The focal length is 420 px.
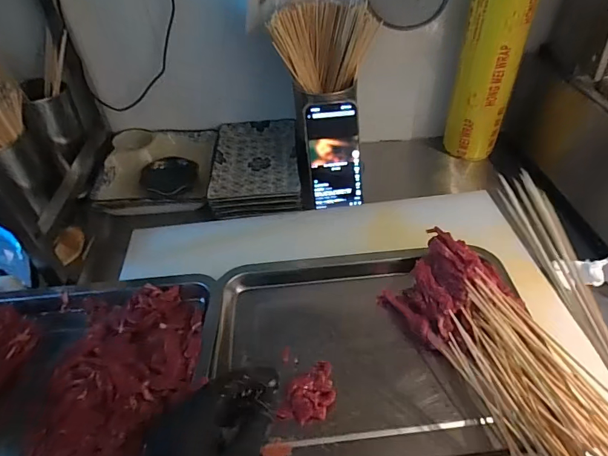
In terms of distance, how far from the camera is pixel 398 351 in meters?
0.45

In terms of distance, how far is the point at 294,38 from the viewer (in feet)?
1.98

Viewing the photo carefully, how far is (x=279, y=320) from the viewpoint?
49.5cm

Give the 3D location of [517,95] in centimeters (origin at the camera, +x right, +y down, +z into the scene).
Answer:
(38.8, -24.1, 72.8)

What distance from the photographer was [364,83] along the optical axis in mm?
741

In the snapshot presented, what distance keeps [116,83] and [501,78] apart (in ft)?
1.94

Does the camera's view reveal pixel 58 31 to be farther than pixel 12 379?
Yes

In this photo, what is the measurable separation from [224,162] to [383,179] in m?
0.32

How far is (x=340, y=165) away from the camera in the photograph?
0.62 metres

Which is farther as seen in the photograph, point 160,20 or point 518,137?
point 518,137

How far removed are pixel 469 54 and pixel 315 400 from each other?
0.53 m

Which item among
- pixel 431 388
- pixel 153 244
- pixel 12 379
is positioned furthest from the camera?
pixel 153 244

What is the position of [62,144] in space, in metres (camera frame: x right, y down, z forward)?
(-0.369, -0.128, 0.673)

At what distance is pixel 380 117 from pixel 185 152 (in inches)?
13.97

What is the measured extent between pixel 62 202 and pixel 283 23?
1.257ft

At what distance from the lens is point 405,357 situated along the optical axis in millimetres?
441

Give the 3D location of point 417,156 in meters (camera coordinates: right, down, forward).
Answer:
(0.237, -0.148, 0.846)

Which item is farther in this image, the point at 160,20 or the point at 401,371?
the point at 160,20

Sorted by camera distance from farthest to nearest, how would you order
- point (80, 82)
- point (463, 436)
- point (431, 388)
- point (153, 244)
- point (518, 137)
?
point (518, 137), point (80, 82), point (153, 244), point (431, 388), point (463, 436)

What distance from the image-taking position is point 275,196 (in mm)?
609

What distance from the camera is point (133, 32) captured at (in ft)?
2.05

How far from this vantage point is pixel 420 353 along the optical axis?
1.447 ft

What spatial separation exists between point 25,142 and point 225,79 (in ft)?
0.95
